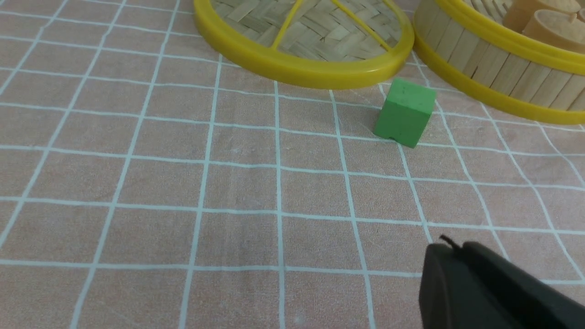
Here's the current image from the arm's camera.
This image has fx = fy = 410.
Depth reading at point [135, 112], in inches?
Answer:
11.5 inches
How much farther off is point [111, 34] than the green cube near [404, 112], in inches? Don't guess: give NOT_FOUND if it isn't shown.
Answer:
1.8 inches
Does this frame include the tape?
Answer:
no
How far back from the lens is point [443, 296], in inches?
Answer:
3.8 inches
